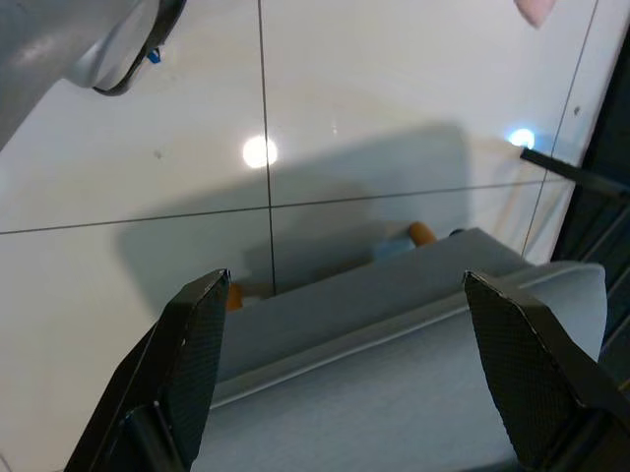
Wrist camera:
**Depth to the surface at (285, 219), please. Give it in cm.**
79.0 cm

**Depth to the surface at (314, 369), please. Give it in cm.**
44.2 cm

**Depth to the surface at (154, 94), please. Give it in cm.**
60.7 cm

